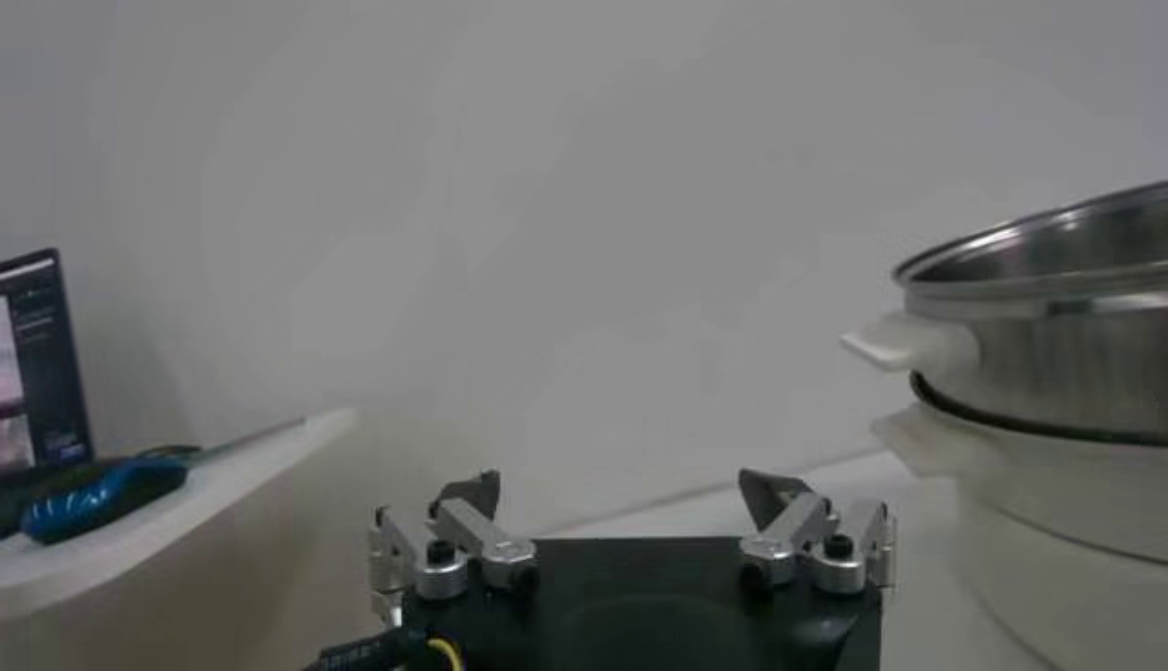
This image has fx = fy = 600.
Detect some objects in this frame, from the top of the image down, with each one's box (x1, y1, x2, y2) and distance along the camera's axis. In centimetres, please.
1. stainless steel steamer pot: [843, 182, 1168, 445], 24.8 cm
2. laptop: [0, 250, 93, 489], 67.5 cm
3. blue black screwdriver: [20, 418, 303, 543], 38.6 cm

